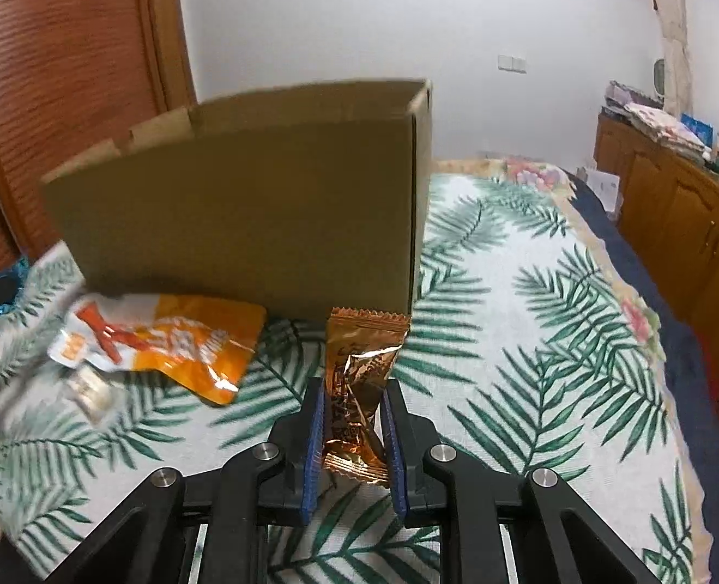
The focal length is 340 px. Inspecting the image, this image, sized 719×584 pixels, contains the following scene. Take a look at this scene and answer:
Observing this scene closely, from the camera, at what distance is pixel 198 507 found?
0.185 feet

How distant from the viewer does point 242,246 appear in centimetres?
17.5

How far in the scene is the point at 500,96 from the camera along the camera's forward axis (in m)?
1.588

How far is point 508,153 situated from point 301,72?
1346mm

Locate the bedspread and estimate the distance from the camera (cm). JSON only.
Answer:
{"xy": [551, 350], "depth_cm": 17.7}

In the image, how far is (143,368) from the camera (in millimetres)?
169

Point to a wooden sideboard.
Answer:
(703, 245)

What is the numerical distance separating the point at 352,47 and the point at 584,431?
2047 mm

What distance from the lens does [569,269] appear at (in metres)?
0.236

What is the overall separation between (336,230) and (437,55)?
75.99 inches

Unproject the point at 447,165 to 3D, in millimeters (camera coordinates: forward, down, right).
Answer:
(1155, -471, 328)

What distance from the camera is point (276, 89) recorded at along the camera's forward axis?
1.065 feet

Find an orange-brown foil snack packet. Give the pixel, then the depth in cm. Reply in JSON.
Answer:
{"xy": [361, 377], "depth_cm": 10.9}

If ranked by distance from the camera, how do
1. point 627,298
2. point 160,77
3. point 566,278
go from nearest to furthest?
1. point 566,278
2. point 627,298
3. point 160,77

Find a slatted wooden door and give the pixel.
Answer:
(60, 104)

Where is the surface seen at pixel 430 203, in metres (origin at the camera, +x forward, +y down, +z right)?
(0.331, -0.091, 0.073)

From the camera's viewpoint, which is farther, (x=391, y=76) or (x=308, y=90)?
(x=391, y=76)

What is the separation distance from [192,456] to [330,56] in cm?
206.5

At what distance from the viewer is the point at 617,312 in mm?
193

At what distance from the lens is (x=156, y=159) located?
0.475ft

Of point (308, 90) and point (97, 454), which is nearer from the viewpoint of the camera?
point (97, 454)
